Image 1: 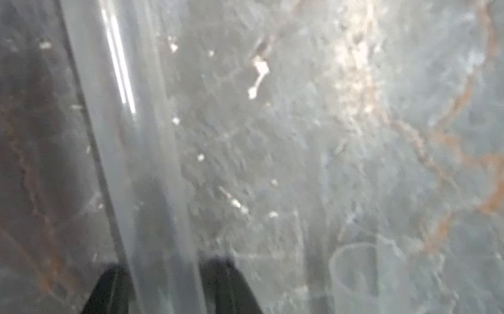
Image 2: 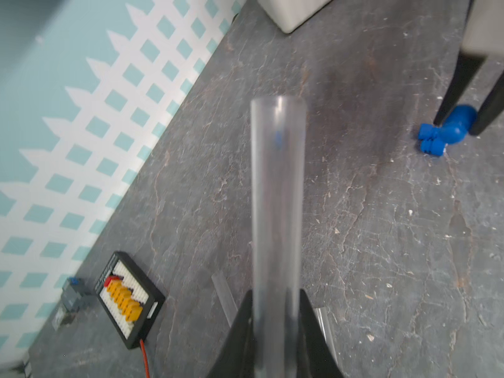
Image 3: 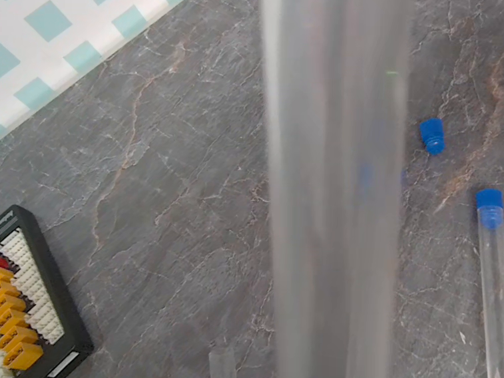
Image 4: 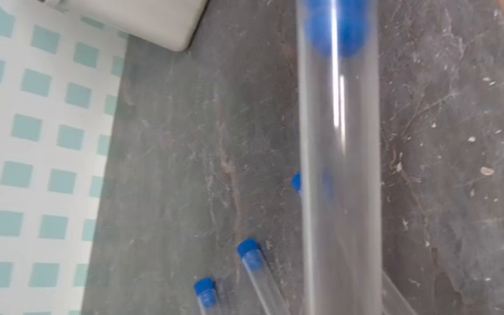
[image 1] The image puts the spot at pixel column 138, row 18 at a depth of 0.071 m.
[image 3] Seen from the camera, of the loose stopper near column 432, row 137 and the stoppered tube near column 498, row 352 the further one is the loose stopper.
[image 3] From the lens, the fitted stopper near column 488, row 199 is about 0.260 m away.
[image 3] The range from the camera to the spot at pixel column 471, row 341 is 0.240 m.
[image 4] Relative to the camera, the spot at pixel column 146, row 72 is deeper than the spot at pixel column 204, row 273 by 0.211 m.
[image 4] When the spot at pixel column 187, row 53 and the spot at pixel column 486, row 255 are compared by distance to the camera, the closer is the spot at pixel column 486, row 255.
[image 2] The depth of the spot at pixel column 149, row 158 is 0.487 m.
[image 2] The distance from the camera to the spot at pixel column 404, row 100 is 0.237 m.
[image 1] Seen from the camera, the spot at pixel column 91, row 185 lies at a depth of 0.086 m.
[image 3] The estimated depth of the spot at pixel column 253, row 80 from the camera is 0.391 m.
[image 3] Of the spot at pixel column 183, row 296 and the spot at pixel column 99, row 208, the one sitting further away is the spot at pixel column 99, row 208.
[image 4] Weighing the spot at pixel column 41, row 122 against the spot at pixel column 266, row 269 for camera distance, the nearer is the spot at pixel column 266, row 269.
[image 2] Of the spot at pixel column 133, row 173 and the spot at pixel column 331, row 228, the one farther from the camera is the spot at pixel column 133, row 173.
